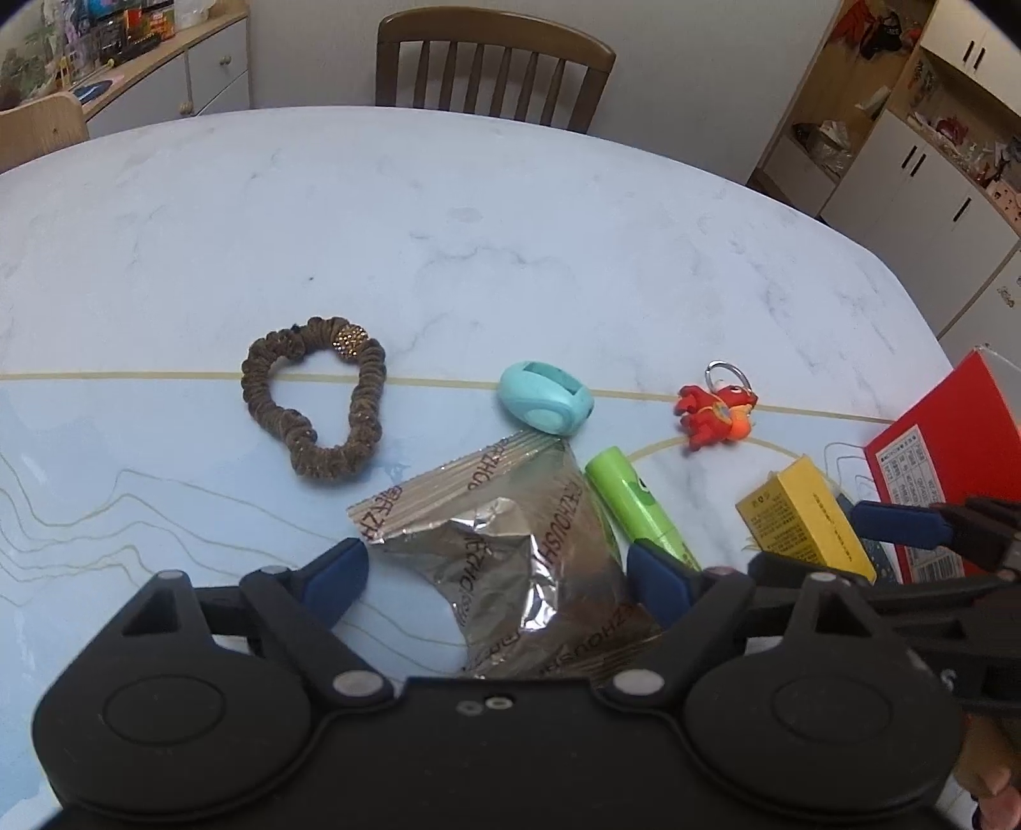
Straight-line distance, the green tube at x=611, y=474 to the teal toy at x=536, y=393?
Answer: about 43 mm
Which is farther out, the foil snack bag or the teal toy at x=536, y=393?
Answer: the teal toy
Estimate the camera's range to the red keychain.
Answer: about 206 mm
